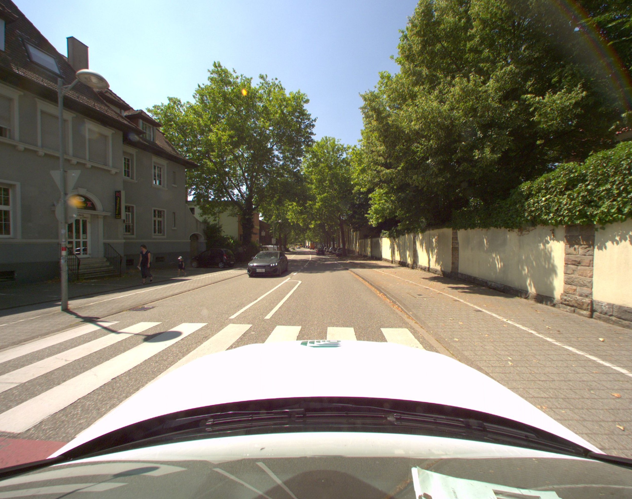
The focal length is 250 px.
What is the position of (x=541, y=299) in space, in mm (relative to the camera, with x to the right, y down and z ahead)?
(5525, 1218, 6060)

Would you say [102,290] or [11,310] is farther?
[102,290]

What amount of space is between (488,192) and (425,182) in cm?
228

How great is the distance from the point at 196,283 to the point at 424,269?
39.3ft

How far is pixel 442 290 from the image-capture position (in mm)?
8103

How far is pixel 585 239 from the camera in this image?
4970 mm

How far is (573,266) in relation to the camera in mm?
5223

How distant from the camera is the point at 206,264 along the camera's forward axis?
65.2ft

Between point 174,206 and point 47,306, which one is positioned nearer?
point 47,306

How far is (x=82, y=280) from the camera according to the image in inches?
454

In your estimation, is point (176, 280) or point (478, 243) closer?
point (478, 243)

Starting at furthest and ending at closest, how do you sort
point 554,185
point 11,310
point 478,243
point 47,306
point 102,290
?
point 102,290 > point 478,243 > point 47,306 > point 11,310 > point 554,185

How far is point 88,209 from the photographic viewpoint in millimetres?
12994

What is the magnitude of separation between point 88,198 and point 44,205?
192 centimetres

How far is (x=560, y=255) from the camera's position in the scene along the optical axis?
18.3ft

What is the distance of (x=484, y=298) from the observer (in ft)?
21.7

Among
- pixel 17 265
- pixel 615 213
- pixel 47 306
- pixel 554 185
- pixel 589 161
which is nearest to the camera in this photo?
pixel 615 213

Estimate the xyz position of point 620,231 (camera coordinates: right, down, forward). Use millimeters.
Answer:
(5441, -319, 4382)

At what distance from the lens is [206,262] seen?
19686 mm

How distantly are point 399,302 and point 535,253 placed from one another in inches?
143

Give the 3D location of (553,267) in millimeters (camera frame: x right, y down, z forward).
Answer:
(5540, 414, 5739)

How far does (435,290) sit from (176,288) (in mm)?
9608

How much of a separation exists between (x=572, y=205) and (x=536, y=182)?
3.89 feet
